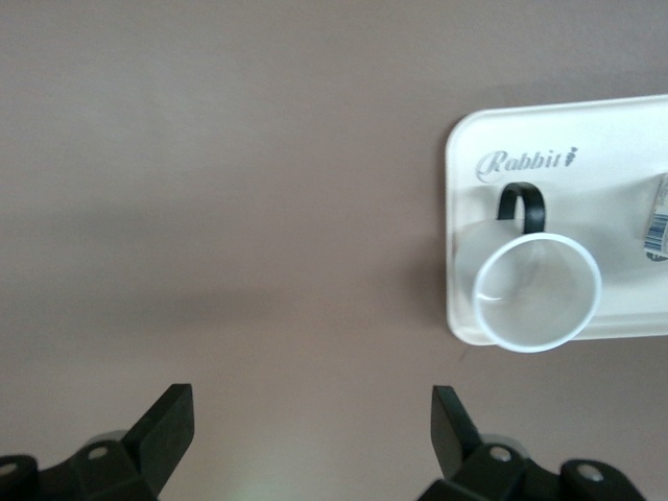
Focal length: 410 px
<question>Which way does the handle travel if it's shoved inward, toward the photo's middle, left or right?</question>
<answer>Left.</answer>
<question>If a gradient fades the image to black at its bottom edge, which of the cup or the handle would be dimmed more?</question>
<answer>The cup.</answer>
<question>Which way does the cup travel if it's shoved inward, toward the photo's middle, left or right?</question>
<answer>Left.</answer>
